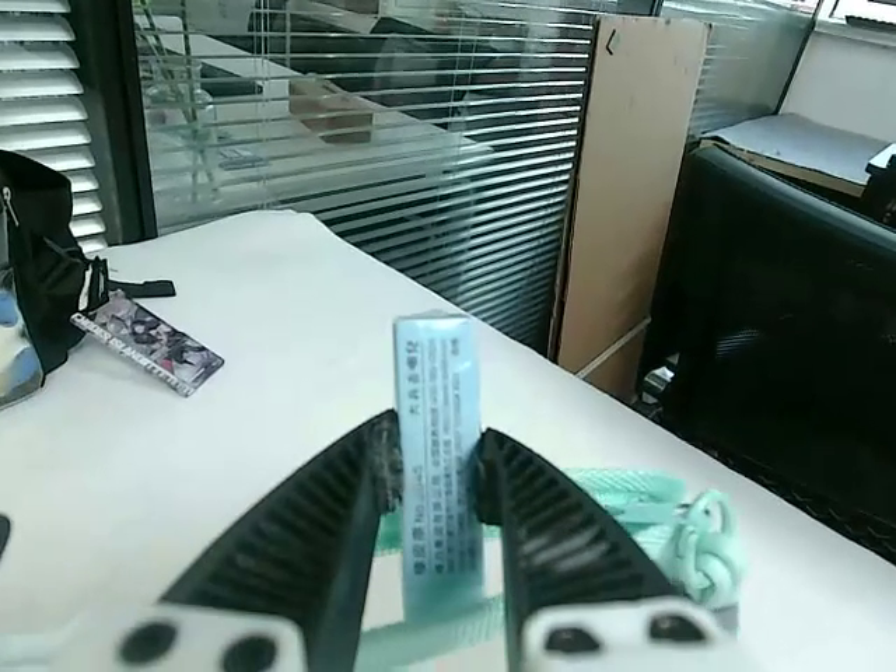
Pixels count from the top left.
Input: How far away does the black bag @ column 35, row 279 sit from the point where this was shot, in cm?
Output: 41.2 centimeters
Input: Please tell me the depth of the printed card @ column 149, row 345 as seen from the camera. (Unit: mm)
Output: 470 millimeters
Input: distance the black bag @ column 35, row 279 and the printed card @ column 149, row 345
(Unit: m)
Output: 0.086 meters
